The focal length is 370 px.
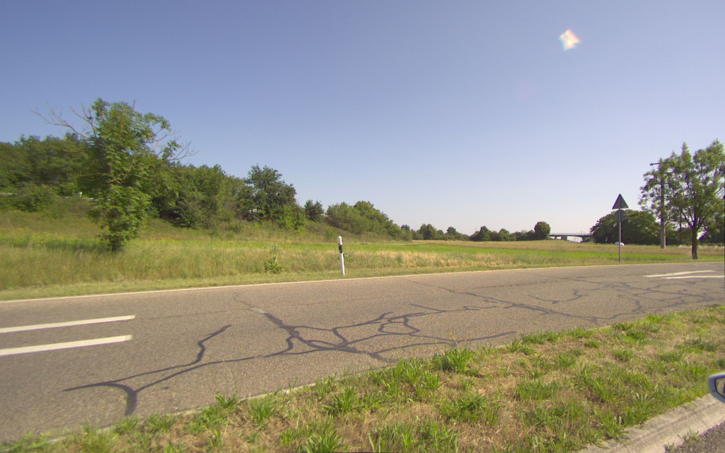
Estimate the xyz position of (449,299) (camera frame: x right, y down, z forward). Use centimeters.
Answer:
(176, 142, 774)

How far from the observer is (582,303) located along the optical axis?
754 centimetres

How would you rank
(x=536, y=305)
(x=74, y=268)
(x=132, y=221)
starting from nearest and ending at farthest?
1. (x=536, y=305)
2. (x=74, y=268)
3. (x=132, y=221)

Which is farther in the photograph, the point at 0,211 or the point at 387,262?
the point at 0,211

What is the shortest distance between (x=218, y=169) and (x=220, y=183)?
3799mm

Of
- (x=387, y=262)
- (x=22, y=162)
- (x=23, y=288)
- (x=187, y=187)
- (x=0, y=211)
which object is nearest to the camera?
(x=23, y=288)

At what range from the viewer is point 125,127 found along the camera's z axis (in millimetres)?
11373

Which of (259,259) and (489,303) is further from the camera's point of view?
(259,259)

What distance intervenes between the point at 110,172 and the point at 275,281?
19.4 feet

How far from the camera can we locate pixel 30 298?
7.28 meters

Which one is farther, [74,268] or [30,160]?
[30,160]

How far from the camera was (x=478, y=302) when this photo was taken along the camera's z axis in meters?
7.48

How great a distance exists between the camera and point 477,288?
30.2ft

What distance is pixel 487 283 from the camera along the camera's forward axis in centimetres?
999

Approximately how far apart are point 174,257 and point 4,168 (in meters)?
73.1

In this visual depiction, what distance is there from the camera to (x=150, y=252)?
11723 millimetres

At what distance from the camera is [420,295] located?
814 cm

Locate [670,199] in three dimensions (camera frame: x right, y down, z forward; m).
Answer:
(18.54, -1.74, 22.58)

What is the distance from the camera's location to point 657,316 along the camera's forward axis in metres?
5.77

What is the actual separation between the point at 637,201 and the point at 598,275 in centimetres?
1974

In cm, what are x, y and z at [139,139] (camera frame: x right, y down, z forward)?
(-720, -275, 1185)

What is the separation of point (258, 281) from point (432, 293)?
454 cm

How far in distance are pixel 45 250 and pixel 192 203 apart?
113ft
